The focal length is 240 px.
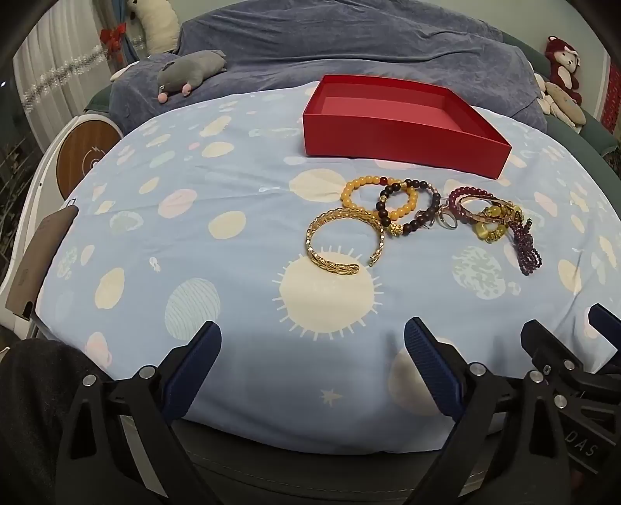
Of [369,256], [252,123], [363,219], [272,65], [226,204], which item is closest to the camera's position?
[369,256]

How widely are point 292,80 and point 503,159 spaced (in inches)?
33.44

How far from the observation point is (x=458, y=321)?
13.0 cm

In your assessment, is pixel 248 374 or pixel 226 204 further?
pixel 226 204

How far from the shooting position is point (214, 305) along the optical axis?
15.1 cm

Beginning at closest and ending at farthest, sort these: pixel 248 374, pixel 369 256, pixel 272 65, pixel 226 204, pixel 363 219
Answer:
pixel 248 374, pixel 369 256, pixel 363 219, pixel 226 204, pixel 272 65

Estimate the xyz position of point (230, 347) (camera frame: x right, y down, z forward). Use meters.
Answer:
(-0.049, 0.058, 0.133)

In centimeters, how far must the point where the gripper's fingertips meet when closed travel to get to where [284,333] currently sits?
2.2

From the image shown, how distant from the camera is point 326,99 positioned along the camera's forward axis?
1.227ft

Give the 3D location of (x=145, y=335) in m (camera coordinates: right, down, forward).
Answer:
(-0.121, 0.061, 0.137)

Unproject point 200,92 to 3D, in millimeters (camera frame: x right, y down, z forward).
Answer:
(-480, -698, 789)

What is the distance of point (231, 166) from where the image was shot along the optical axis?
0.252 m

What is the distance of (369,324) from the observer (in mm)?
137

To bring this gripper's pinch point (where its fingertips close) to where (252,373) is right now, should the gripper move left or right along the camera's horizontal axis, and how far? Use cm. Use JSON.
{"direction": "left", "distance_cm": 3.4}

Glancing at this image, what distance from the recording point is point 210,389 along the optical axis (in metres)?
0.116

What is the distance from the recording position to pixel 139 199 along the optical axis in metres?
0.239

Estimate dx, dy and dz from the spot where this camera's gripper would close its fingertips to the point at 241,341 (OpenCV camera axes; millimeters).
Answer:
(-42, 20, 5)

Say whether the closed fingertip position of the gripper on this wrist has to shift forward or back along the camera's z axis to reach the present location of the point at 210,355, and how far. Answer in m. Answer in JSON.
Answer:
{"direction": "back", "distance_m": 0.032}

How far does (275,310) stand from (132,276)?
0.141 metres

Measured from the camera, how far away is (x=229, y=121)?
348 mm

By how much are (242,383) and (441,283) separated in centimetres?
14.4

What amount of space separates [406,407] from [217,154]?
0.326 meters

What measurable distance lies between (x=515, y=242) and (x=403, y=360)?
0.160 meters

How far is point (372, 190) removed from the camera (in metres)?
0.209

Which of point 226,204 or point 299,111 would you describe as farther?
point 299,111

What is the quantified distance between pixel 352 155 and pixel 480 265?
16.9 centimetres

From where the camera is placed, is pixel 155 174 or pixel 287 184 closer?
pixel 287 184
